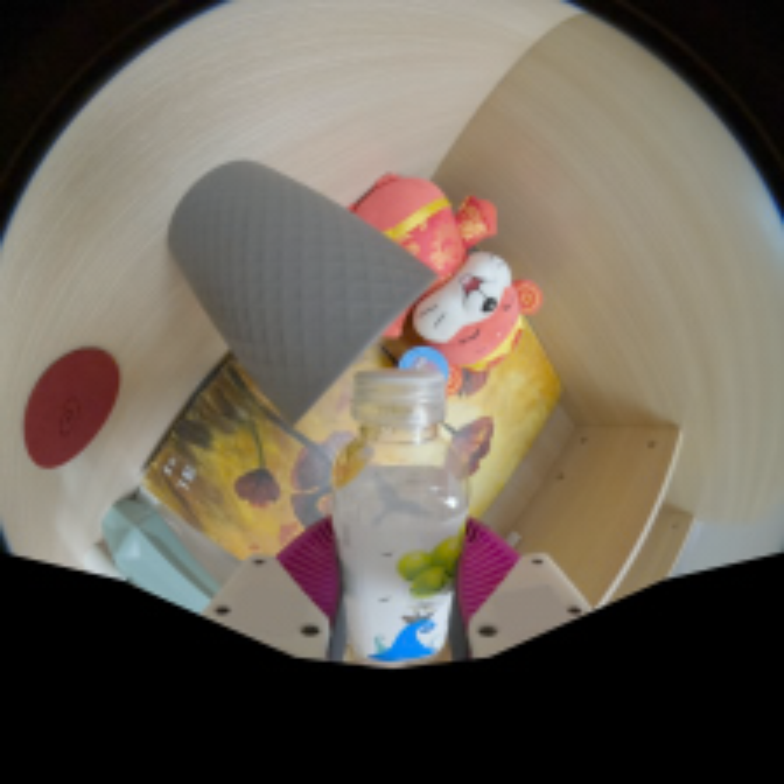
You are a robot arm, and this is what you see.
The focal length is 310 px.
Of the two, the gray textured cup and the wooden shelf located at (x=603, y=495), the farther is the wooden shelf.
